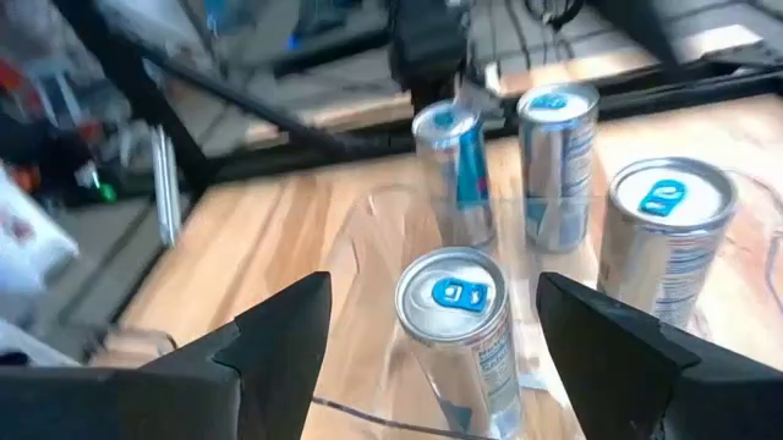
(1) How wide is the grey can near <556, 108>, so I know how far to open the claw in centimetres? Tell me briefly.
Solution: To grasp the grey can near <556, 108>, the gripper must open about 4.9 cm.
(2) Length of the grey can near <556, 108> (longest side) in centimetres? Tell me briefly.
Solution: At its longest, the grey can near <556, 108> measures roughly 13.9 cm.
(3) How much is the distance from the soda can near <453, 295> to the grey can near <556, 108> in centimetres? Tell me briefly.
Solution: Between the soda can near <453, 295> and the grey can near <556, 108>, the distance is 17.0 cm.
